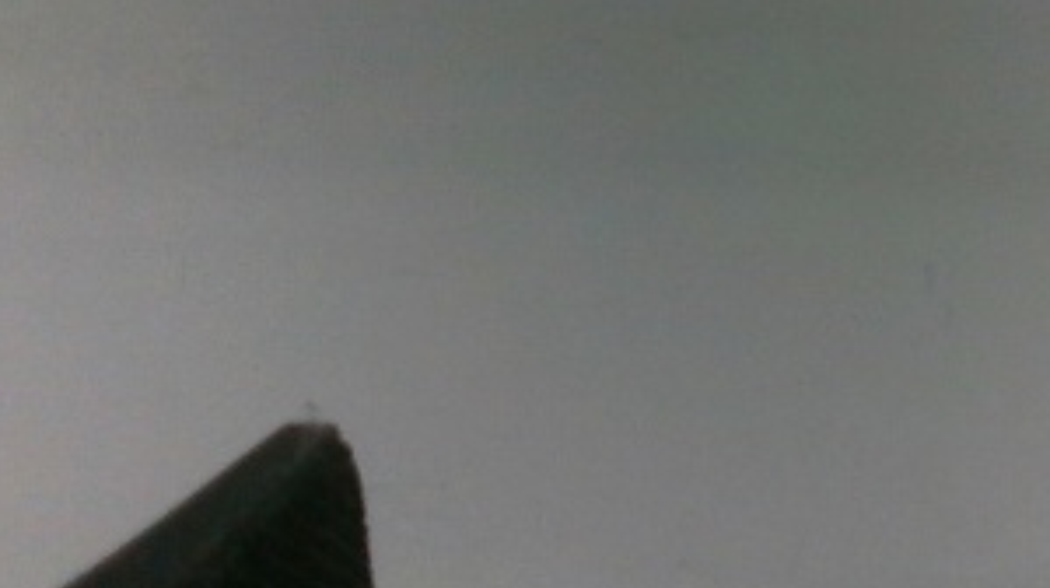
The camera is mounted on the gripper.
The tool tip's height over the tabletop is 6.3 inches.
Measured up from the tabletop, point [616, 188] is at 0.0 inches.
